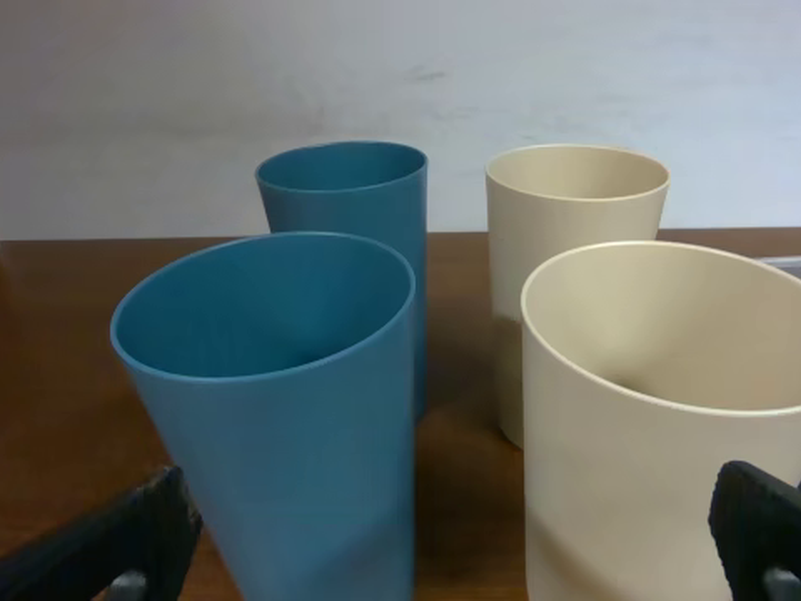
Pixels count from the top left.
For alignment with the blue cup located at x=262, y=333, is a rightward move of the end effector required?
nope
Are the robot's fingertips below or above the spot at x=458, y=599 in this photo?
above
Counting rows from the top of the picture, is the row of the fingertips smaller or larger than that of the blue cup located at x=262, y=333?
larger
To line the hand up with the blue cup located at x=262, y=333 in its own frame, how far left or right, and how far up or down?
left 7.5 cm, then down 3.1 cm
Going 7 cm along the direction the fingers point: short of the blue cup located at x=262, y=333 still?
yep
